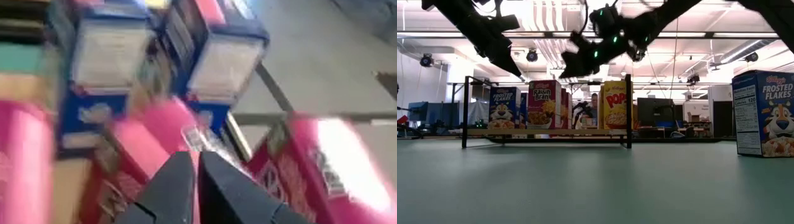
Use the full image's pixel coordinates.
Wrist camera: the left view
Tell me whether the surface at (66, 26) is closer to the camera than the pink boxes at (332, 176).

no

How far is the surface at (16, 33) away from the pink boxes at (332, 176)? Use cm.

34.2

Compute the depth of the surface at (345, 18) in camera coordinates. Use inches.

119.0

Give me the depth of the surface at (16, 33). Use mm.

399

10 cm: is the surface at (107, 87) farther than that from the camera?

yes

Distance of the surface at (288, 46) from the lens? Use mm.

2428

